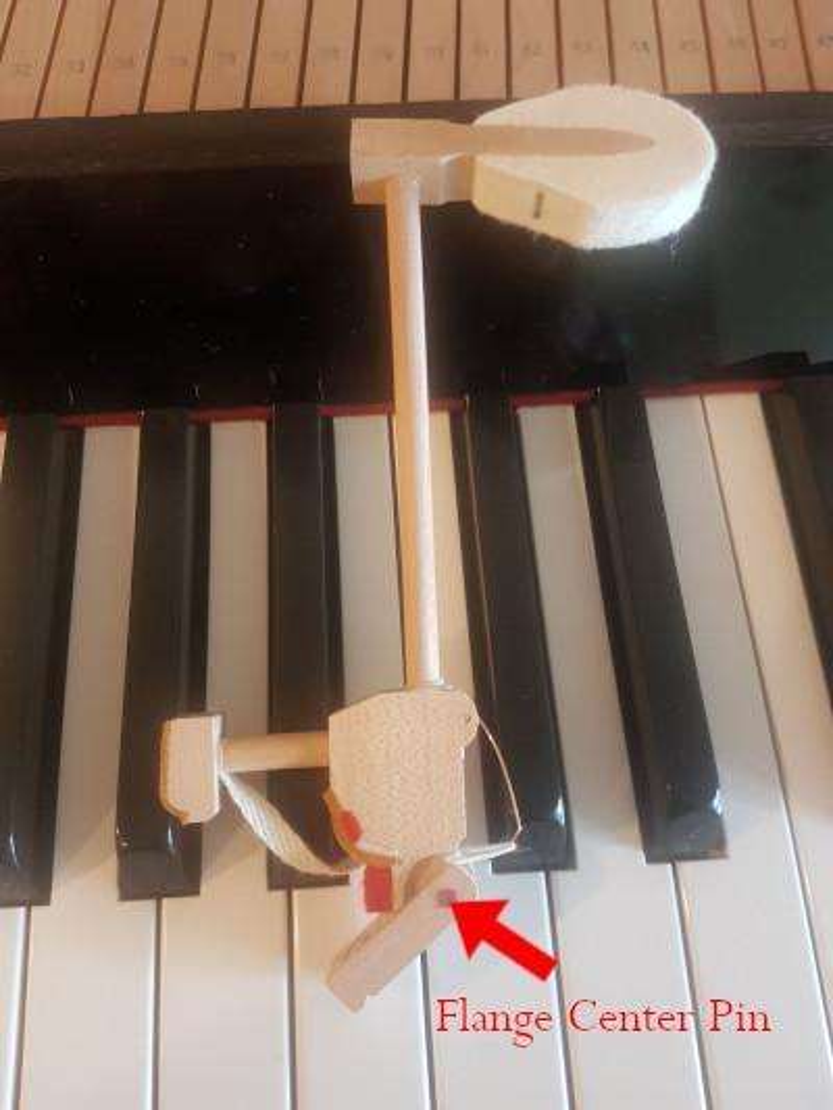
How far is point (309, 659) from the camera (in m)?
0.157
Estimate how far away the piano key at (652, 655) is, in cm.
16.5
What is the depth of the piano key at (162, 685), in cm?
16.1
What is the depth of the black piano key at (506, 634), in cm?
16.4
